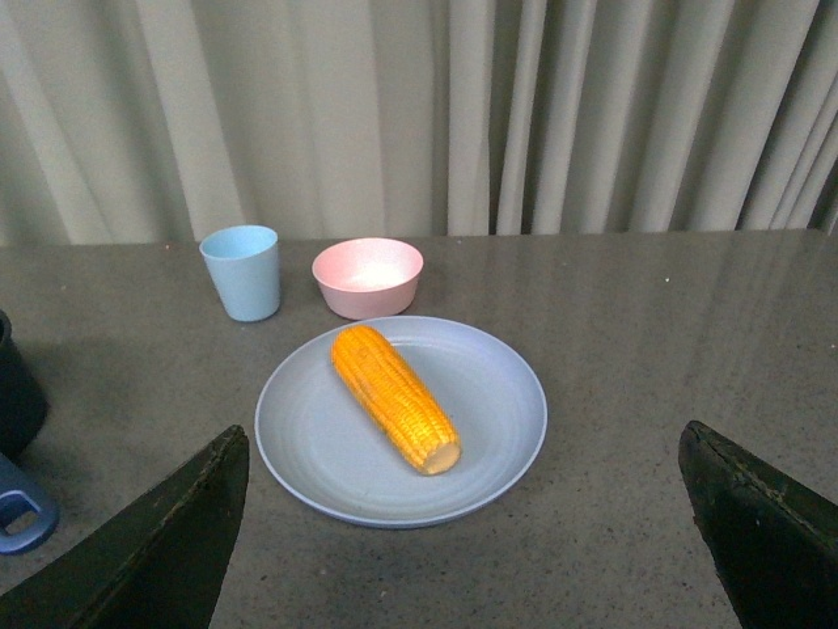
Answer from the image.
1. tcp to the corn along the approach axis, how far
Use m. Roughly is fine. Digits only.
0.23
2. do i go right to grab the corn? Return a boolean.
false
